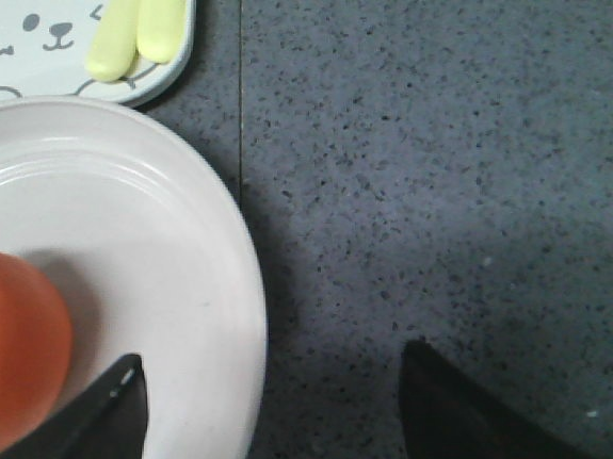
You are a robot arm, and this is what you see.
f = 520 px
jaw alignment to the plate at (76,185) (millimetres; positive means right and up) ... (-84, 16)
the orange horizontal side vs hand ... left
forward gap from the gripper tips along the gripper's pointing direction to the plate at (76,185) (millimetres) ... 115
